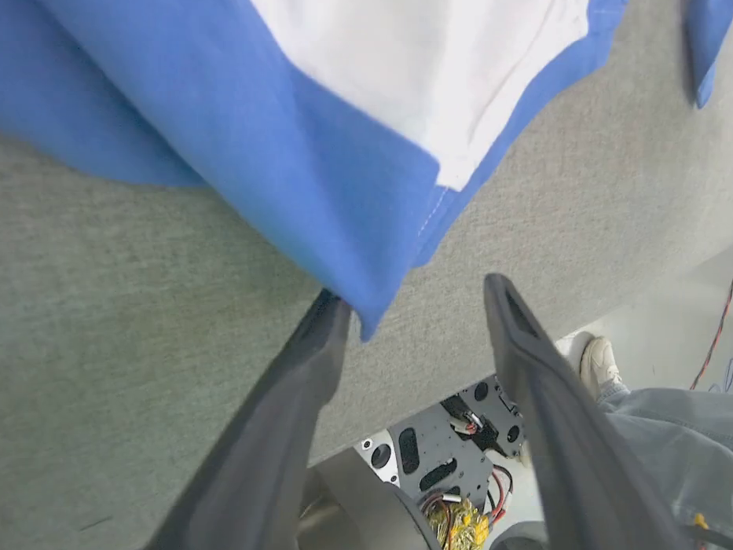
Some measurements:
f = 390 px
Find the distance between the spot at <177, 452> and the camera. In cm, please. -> The depth is 13.0 cm.
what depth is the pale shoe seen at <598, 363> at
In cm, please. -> About 111.6 cm from the camera.
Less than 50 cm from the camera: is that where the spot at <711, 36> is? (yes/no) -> yes
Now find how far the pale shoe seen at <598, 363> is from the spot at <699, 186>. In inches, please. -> roughly 38.6 in
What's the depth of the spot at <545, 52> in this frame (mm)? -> I'd estimate 156 mm.
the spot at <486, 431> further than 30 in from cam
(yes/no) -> no
